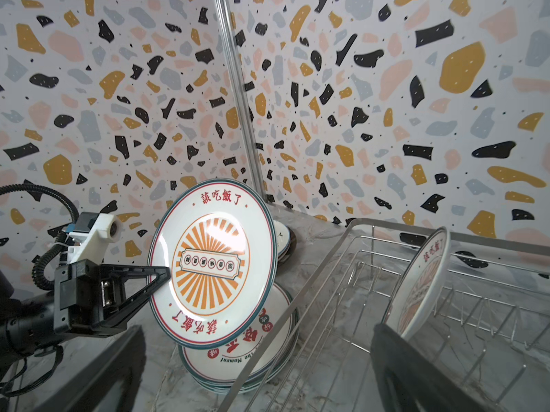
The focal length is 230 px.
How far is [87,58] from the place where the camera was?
51.9 centimetres

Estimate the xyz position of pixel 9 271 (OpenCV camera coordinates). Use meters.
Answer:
(-0.614, 0.141, 0.489)

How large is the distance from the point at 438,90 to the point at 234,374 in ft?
1.791

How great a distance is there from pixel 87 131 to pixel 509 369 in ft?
2.882

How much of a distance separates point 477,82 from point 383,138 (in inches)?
6.46

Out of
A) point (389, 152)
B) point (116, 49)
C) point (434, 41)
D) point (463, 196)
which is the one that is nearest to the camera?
point (434, 41)

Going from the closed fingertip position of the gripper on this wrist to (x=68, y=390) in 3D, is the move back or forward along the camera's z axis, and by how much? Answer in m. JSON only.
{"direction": "back", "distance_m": 0.036}

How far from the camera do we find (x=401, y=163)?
1.675ft

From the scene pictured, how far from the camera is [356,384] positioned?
321mm

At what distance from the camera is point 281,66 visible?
2.072ft

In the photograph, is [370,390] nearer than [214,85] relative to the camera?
Yes

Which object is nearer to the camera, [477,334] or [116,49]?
[477,334]

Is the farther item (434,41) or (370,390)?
(434,41)

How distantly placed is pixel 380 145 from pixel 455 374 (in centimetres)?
39.3

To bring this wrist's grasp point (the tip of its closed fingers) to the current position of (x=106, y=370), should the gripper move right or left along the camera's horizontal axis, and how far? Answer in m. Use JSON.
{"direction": "left", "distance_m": 0.043}

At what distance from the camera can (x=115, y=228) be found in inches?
12.29

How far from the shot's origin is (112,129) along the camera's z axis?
0.576 metres

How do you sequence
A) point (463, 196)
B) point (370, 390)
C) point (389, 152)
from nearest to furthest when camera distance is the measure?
1. point (370, 390)
2. point (463, 196)
3. point (389, 152)

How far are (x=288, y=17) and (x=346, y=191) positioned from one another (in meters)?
0.433

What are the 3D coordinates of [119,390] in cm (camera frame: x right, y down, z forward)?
(-5.3, 5.9, 7.5)

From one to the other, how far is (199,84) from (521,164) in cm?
75.2

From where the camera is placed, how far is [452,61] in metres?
0.395

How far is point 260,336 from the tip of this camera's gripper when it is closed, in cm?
32.3

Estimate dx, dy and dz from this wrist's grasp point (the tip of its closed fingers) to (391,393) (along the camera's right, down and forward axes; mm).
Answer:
(48, 12, -10)

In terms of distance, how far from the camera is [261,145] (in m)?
0.816

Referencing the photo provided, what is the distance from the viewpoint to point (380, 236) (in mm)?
611

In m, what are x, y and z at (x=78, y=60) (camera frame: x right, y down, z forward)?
(-0.465, -0.324, 0.511)
